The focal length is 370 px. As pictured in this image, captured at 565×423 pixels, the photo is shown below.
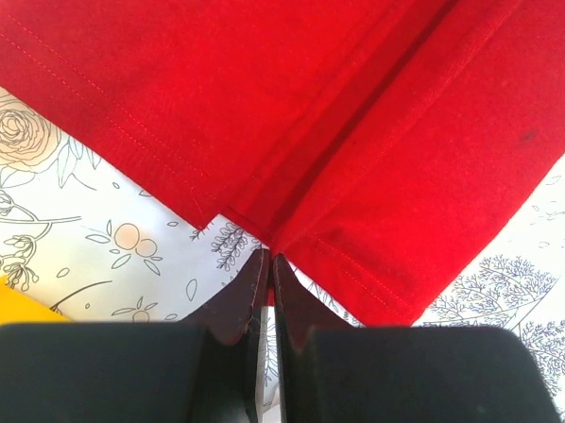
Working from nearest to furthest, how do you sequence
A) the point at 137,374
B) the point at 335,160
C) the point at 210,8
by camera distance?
1. the point at 137,374
2. the point at 210,8
3. the point at 335,160

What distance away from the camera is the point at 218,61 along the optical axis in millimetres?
147

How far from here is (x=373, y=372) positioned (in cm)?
3.1

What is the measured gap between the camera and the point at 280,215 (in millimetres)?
168

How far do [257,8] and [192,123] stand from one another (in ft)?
0.169

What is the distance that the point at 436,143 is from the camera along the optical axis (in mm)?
166

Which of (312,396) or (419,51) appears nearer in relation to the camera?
(312,396)

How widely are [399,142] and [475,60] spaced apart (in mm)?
46

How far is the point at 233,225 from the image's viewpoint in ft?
0.559

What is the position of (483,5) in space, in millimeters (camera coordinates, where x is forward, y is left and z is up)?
(152, -82, 84)

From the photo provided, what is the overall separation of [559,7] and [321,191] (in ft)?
0.406

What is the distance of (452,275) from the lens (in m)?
0.186

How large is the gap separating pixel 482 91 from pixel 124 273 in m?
0.180

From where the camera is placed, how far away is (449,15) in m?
0.153

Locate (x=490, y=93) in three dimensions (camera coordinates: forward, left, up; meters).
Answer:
(0.163, -0.090, 0.051)

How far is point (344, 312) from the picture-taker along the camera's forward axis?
183mm

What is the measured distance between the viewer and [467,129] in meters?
0.166

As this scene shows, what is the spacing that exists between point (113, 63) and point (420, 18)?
0.408 ft

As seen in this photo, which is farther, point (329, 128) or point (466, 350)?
point (329, 128)

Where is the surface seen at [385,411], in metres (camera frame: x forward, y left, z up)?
(0.029, -0.008, -0.016)

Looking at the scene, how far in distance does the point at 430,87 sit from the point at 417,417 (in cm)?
15.5

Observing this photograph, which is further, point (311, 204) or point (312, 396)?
point (311, 204)

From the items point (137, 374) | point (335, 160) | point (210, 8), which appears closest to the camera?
point (137, 374)
